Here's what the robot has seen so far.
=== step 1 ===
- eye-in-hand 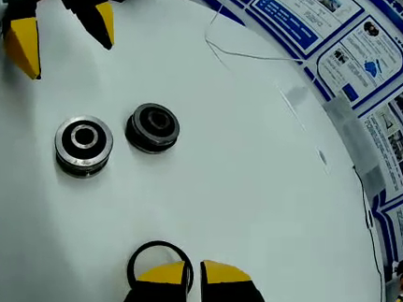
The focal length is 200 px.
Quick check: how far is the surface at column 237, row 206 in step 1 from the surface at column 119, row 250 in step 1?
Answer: roughly 119 mm
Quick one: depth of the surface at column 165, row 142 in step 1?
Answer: roughly 153 mm
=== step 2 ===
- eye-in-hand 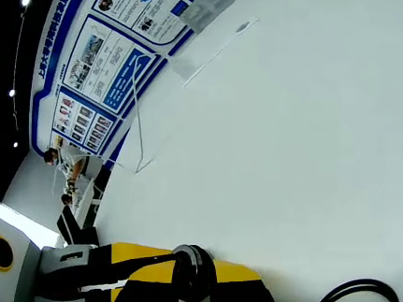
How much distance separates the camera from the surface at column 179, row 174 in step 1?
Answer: roughly 166 mm
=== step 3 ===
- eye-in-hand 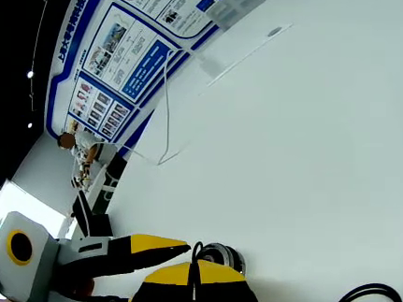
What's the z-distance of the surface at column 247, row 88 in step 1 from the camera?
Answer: roughly 355 mm
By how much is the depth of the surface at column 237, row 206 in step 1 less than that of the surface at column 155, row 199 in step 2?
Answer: 71 mm
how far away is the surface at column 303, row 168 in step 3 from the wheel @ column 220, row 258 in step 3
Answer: roughly 92 mm
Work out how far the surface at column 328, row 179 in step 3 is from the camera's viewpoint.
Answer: roughly 117 mm
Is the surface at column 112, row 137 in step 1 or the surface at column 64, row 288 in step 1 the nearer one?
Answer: the surface at column 64, row 288 in step 1
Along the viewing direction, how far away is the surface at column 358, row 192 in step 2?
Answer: roughly 74 mm
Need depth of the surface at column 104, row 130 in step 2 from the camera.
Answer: roughly 2932 mm
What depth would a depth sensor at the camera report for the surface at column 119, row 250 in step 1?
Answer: roughly 108 mm
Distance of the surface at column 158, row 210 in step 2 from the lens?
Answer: roughly 234 mm
